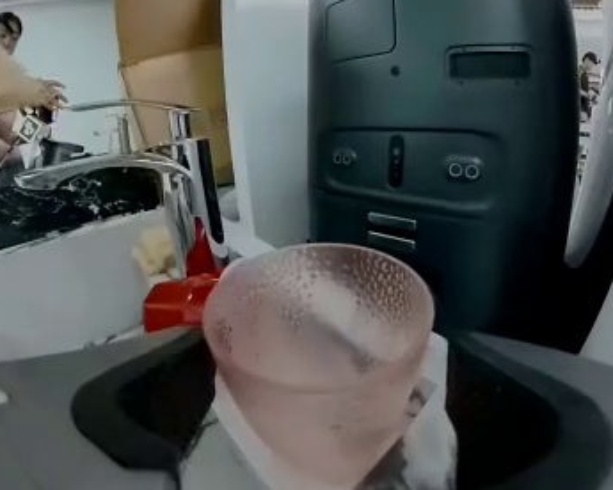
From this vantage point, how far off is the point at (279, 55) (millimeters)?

671 millimeters

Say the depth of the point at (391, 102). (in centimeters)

41.2 centimeters

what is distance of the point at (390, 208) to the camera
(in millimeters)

496 millimeters

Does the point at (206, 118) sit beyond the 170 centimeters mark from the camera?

nope

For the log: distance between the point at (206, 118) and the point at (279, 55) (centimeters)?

33.8 centimeters

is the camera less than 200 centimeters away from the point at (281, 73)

yep

